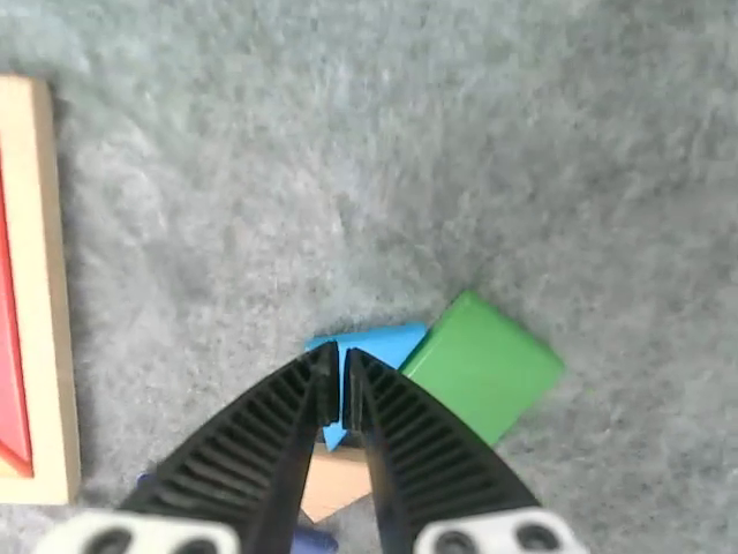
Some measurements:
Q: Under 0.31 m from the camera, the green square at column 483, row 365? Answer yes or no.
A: Yes.
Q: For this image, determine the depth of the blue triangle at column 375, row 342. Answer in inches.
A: Approx. 5.8 in.
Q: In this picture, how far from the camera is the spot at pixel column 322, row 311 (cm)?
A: Approx. 15.1 cm.
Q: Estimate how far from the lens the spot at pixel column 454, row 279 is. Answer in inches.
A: Approx. 5.8 in.
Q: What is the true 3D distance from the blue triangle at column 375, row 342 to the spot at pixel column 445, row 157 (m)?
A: Approx. 0.054 m.
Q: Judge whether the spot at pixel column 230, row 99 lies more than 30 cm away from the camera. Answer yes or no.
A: No.
